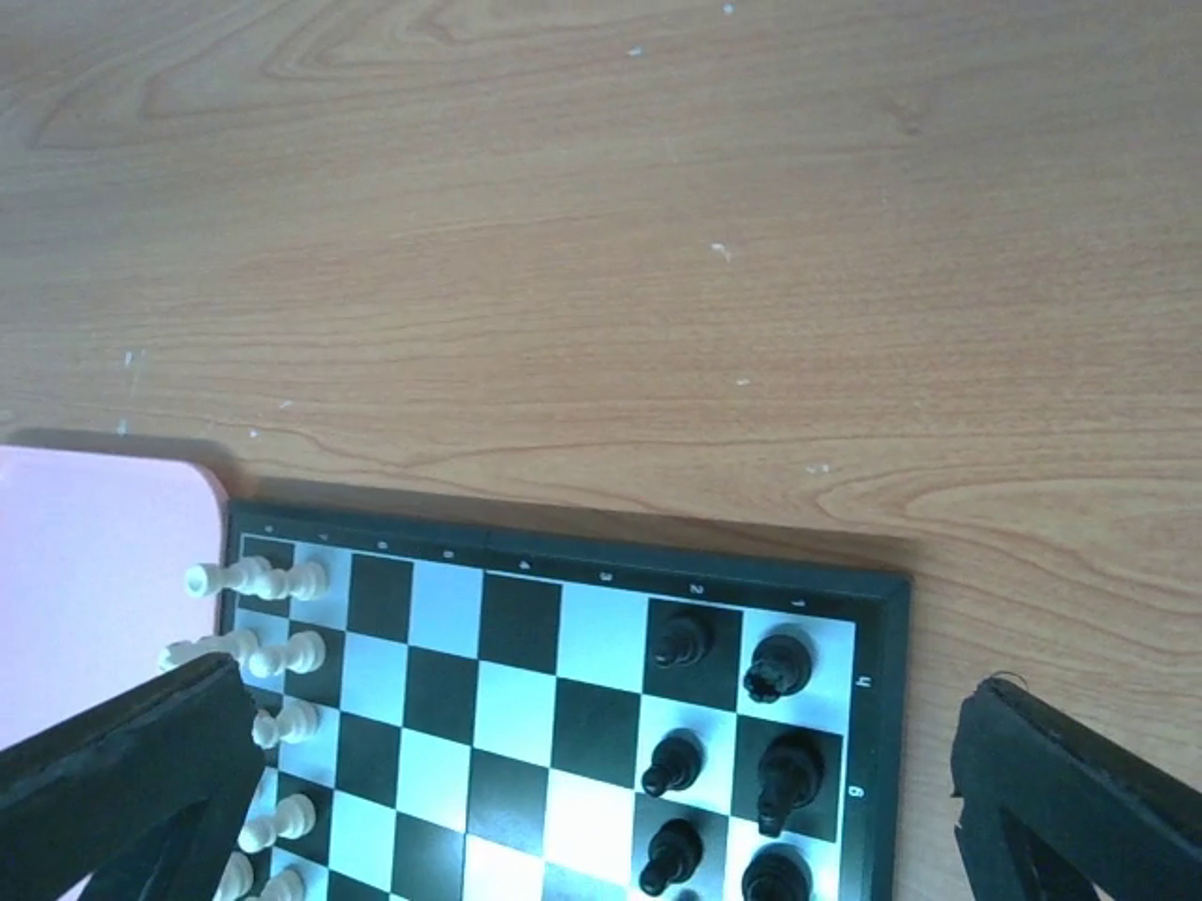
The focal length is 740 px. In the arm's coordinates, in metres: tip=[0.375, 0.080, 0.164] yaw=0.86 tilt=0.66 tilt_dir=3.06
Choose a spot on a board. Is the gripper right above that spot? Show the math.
Board: pixel (494, 702)
Going straight down, the gripper lands at: (806, 592)
Gap right in the picture ≈ -0.109 m
Gap up in the picture ≈ -0.045 m
Picture right, in the arm's axes = (cos(yaw), sin(yaw)) = (cos(0.86), sin(0.86)) = (0.652, 0.758)
Picture up, in the arm's axes = (-sin(yaw), cos(yaw)) = (-0.758, 0.652)
Move = gap right × picture right + gap up × picture up = -0.109 × (0.652, 0.758) + (-0.045) × (-0.758, 0.652) = (-0.037, -0.112) m
New position = tip + move = (0.375, 0.080) + (-0.037, -0.112) = (0.338, -0.032) m
Distance to move = √((-0.037)² + (-0.112)²) = 0.118 m
Lined up (within 0.02 m)? 0.118 ≥ 0.02, so no
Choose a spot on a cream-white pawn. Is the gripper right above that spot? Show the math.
Cream-white pawn: pixel (293, 817)
Going straight down, the gripper lands at: (806, 592)
Gap right in the picture ≈ -0.197 m
Gap up in the picture ≈ -0.098 m
Picture right, in the arm's axes = (cos(yaw), sin(yaw)) = (cos(0.86), sin(0.86)) = (0.652, 0.758)
Picture up, in the arm's axes = (-sin(yaw), cos(yaw)) = (-0.758, 0.652)
Move = gap right × picture right + gap up × picture up = -0.197 × (0.652, 0.758) + (-0.098) × (-0.758, 0.652) = (-0.054, -0.213) m
New position = tip + move = (0.375, 0.080) + (-0.054, -0.213) = (0.321, -0.133) m
Distance to move = √((-0.054)² + (-0.213)²) = 0.220 m
Lined up (within 0.02 m)? 0.220 ≥ 0.02, so no
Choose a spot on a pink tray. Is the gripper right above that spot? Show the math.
Pink tray: pixel (102, 534)
Going straight down, the gripper lands at: (806, 592)
Gap right in the picture ≈ -0.366 m
Gap up in the picture ≈ 0.008 m
Picture right, in the arm's axes = (cos(yaw), sin(yaw)) = (cos(0.86), sin(0.86)) = (0.652, 0.758)
Picture up, in the arm's axes = (-sin(yaw), cos(yaw)) = (-0.758, 0.652)
Move = gap right × picture right + gap up × picture up = -0.366 × (0.652, 0.758) + 0.008 × (-0.758, 0.652) = (-0.245, -0.272) m
New position = tip + move = (0.375, 0.080) + (-0.245, -0.272) = (0.130, -0.192) m
Distance to move = √((-0.245)² + (-0.272)²) = 0.366 m
Lined up (within 0.02 m)? 0.366 ≥ 0.02, so no
